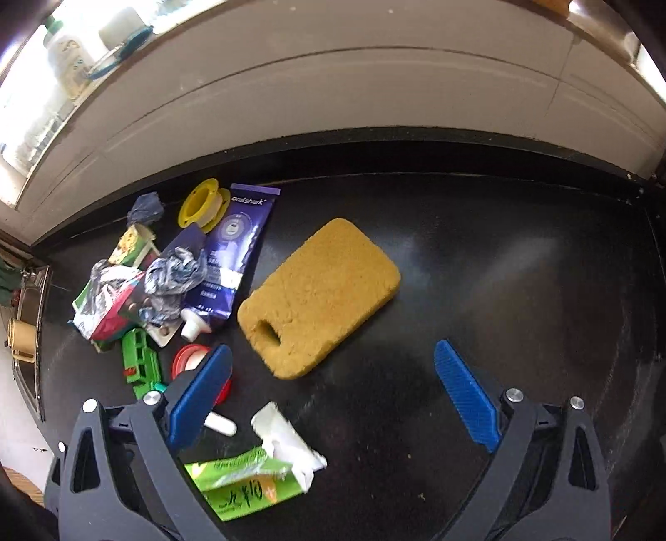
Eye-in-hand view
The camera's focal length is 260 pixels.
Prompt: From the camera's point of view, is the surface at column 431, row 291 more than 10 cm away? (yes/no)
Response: yes

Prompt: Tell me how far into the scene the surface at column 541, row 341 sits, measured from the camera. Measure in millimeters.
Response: It's 147 mm away.

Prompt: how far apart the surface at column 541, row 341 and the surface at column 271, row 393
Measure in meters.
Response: ~0.214 m

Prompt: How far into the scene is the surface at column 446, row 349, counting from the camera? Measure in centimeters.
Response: Close to 10.0 cm.

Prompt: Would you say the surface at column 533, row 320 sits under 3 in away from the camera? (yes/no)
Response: no

